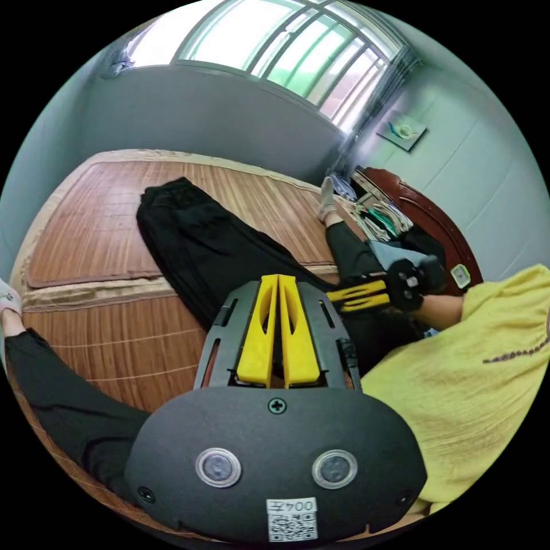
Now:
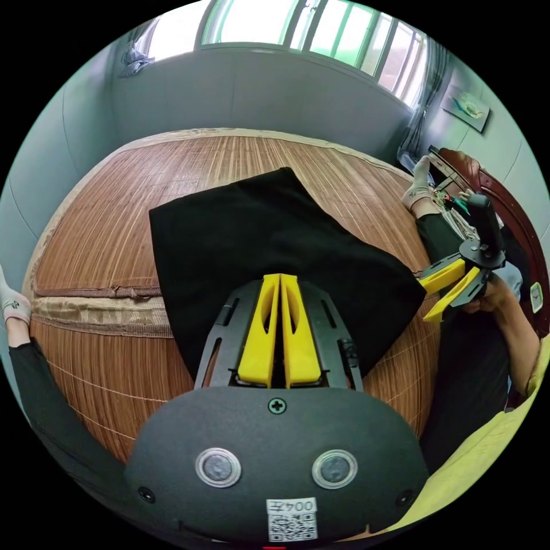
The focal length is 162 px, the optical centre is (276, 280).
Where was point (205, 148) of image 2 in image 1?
[171, 174]
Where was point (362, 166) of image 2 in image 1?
[288, 190]
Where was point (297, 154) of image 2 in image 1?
[239, 183]
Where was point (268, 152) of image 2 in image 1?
[218, 181]
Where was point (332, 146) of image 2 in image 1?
[266, 174]
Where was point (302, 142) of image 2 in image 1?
[244, 170]
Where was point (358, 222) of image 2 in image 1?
[278, 234]
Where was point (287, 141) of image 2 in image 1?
[232, 169]
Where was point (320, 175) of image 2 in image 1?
[255, 201]
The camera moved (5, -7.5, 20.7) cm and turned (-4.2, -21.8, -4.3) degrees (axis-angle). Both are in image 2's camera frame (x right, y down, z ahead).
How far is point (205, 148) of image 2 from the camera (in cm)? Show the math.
Same point in image 1: (171, 174)
Lens distortion: too large to triangulate
Depth ~ 45.1 cm
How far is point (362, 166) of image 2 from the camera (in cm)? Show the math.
Same point in image 1: (288, 190)
Lens distortion: too large to triangulate
Depth ~ 62.6 cm
